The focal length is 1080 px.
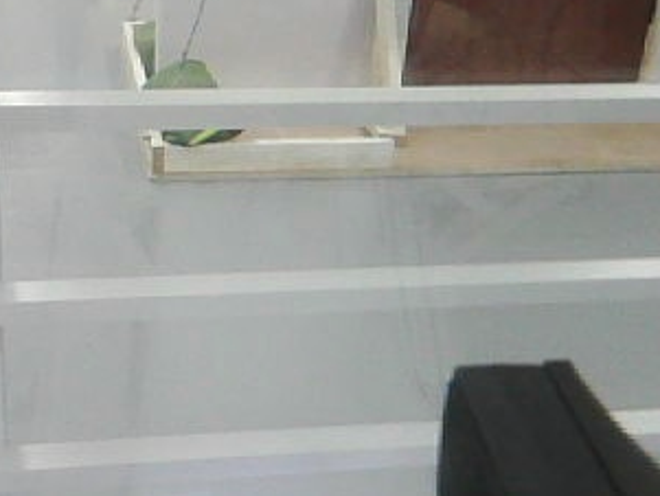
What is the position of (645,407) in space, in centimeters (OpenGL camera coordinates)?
(12.1, -6.0, -43.9)

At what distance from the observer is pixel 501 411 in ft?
0.349

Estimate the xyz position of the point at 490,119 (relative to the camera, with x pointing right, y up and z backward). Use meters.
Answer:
(0.061, 0.049, -0.416)

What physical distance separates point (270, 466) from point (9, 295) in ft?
0.395

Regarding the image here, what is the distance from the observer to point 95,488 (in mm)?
399

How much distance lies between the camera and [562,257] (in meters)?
0.461

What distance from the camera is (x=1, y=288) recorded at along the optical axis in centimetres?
38.6

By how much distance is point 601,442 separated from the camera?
10.4 centimetres

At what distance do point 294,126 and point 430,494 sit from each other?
0.619ft

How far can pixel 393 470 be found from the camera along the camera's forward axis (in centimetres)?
46.1

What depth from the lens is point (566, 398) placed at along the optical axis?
4.31 inches

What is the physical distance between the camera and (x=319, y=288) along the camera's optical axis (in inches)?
17.49

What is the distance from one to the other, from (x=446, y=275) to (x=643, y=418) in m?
0.091

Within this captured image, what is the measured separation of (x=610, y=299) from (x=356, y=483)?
128 millimetres

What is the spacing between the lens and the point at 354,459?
1.446 feet

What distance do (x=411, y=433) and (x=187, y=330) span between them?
0.099 metres

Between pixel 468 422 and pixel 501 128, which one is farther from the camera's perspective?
pixel 501 128

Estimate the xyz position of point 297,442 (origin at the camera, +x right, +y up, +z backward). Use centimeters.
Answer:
(-1.2, -7.4, -41.7)

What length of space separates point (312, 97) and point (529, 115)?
0.083 m
